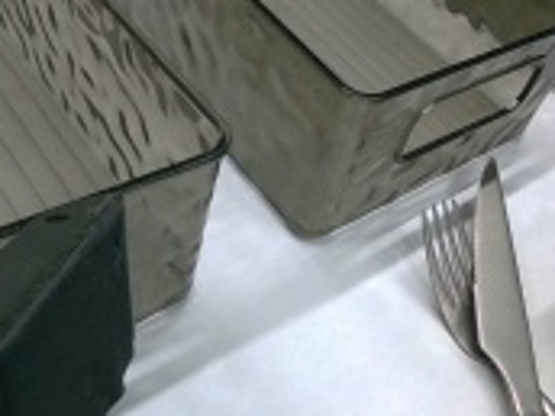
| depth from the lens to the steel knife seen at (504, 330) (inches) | 10 |
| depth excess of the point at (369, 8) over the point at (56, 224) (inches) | 12 |
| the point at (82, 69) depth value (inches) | 10 |
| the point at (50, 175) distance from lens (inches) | 11 |
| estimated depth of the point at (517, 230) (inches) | 12 |
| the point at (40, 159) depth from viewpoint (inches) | 11 |
